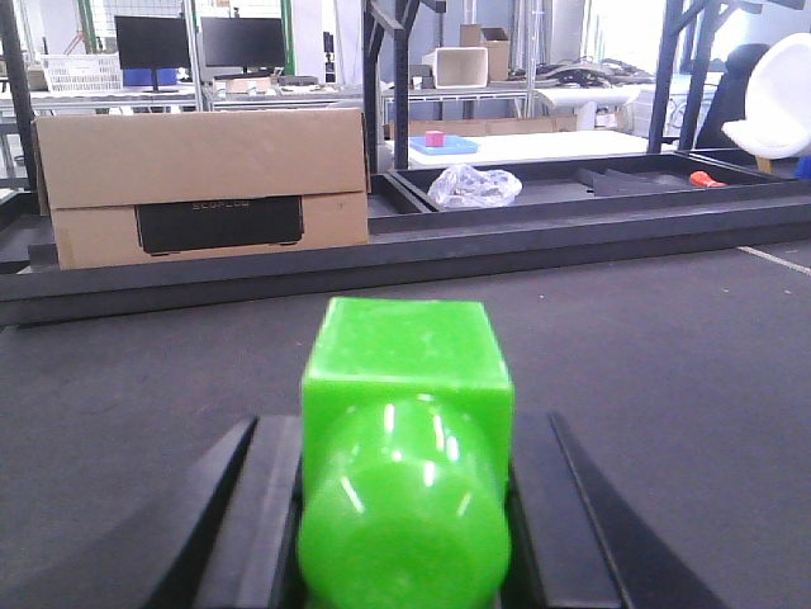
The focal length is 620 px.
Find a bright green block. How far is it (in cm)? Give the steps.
Location: (407, 387)
Endpoints: (303, 452), (508, 456)
Apparent size = sqrt((508 - 303)^2 + (456 - 452)^2) = 205 px
True size: about 2.9 cm
Depth = focal length * true size / apparent size = 620 * 2.9 / 205 = 8.8 cm
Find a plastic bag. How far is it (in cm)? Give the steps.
Location: (463, 187)
Endpoints: (431, 185), (521, 185)
Apparent size = 521 - 431 = 90 px
True size: about 24.9 cm
Depth = focal length * true size / apparent size = 620 * 24.9 / 90 = 171.5 cm
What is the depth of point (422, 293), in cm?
97.1
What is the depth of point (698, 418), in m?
0.668
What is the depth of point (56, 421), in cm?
66.8
